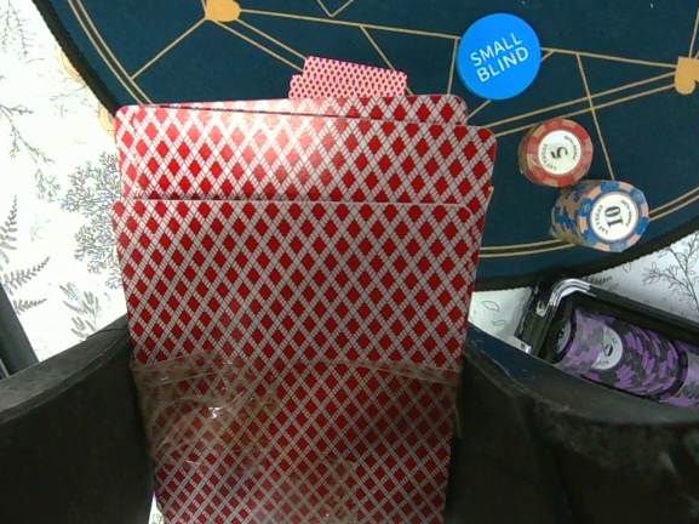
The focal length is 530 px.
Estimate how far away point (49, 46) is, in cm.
31.7
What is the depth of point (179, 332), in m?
0.10
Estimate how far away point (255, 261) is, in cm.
9.5
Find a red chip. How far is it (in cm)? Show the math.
Location: (556, 148)
Edge pixels: (519, 153), (591, 153)
Size in the image = 591 − 519 = 72 px
Real size ≈ 4.3 cm
Depth = focal length × real size / size in the image = 530 × 4.3 / 72 = 31.7 cm
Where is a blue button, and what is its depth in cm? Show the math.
Location: (499, 47)
Edge pixels: (498, 13), (498, 98)
Size in the image = 98 − 13 = 85 px
Real size ≈ 5.0 cm
Depth = focal length × real size / size in the image = 530 × 5.0 / 85 = 31.2 cm
